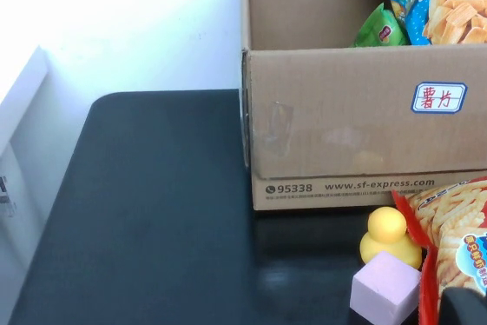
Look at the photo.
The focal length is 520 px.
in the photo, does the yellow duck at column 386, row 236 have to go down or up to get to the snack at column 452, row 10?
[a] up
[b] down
[a]
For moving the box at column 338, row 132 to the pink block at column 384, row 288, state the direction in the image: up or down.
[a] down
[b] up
[a]
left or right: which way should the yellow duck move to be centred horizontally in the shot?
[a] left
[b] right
[a]
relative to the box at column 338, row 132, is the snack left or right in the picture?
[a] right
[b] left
[a]
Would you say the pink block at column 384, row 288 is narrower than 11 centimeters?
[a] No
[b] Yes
[b]
